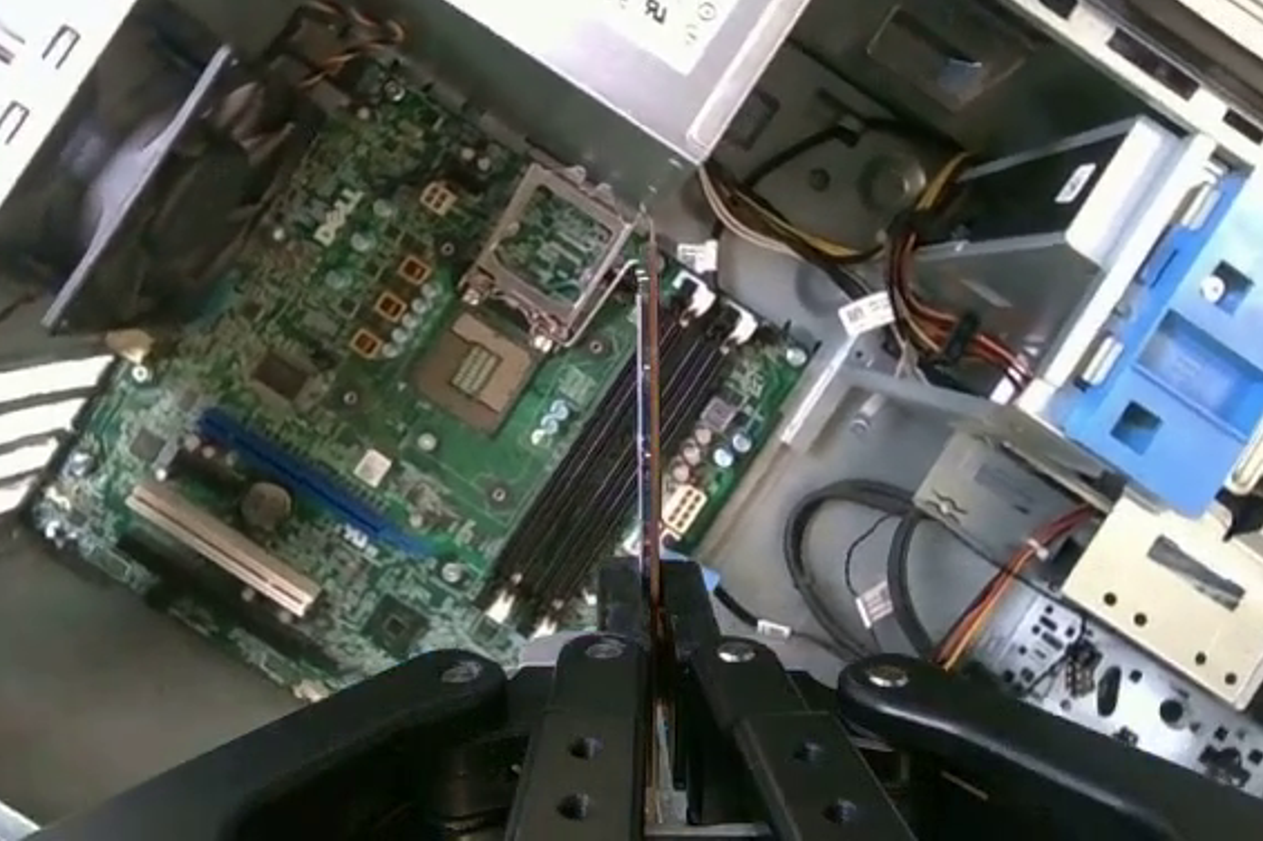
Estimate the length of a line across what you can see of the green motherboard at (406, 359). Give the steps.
Real span ≈ 24.3 cm
Endpoints: (232, 649), (528, 159)
Apparent span = √((528 - 232)² + (649 - 159)²) = 572 px
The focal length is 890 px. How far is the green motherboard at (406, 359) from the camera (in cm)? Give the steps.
Depth = focal length × real span / apparent span = 890 × 24.3 / 572 = 37.8 cm
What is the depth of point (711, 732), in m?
0.102
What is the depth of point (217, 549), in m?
0.359
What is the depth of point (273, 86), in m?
0.266
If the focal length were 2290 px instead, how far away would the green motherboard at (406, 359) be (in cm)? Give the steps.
Depth = focal length × real span / apparent span = 2290 × 24.3 / 572 = 97.3 cm
